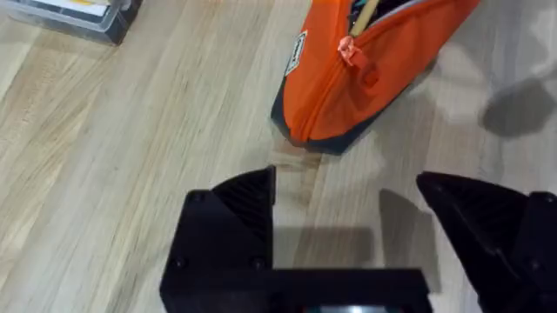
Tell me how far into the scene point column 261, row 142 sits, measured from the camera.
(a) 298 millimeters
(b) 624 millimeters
(a)
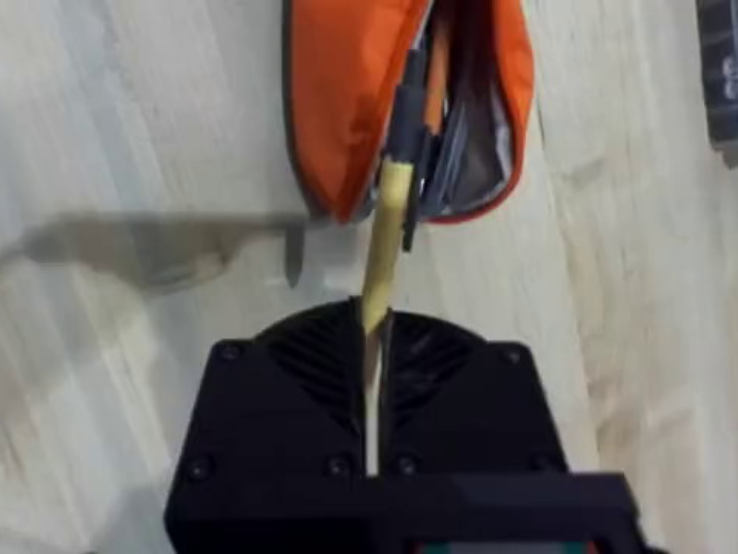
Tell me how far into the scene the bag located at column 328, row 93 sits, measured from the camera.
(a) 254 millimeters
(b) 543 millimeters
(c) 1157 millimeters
(a)
